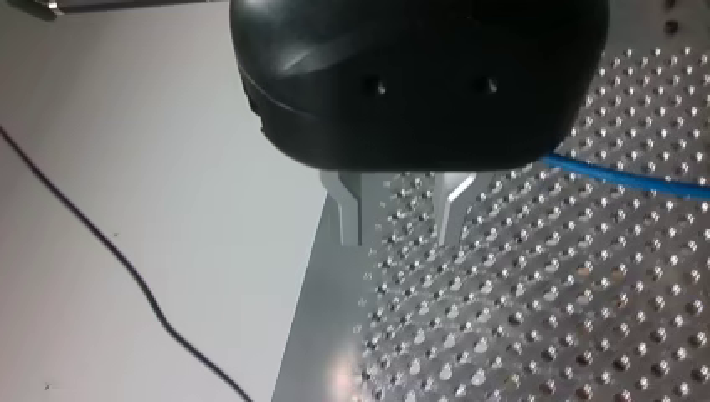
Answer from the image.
- camera to the point at x=437, y=282 distance pls
Give it in metres. Tell me briefly.
- The depth of the point at x=437, y=282 is 0.351 m.
- Estimate the camera's range to the point at x=608, y=39. Give it in metres. Tell me briefly.
- From the viewpoint of this photo, the point at x=608, y=39 is 0.419 m away.
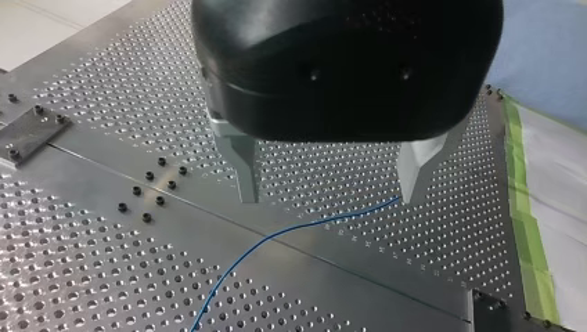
- camera to the point at x=125, y=147 distance pls
Give it in metres. Tell me briefly.
- The depth of the point at x=125, y=147 is 0.557 m.
- Estimate the camera's range to the point at x=10, y=85. Give it in metres. Tell me briefly.
- From the viewpoint of this photo, the point at x=10, y=85 is 0.570 m away.
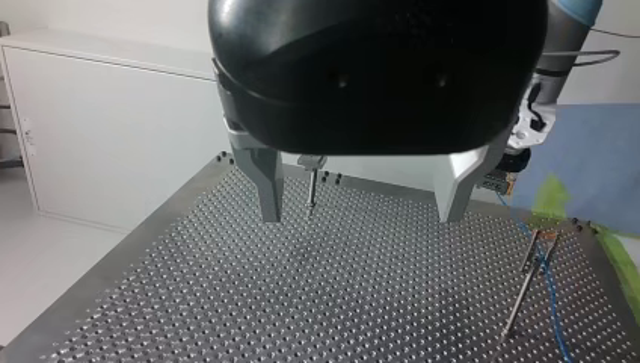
- camera to the point at x=74, y=64 distance pls
Give it in metres. Tell me briefly.
- The depth of the point at x=74, y=64 is 1.474 m.
- Estimate the camera's range to the point at x=40, y=214. Give it in metres. Tell me briefly.
- From the viewpoint of this photo, the point at x=40, y=214 is 1.826 m away.
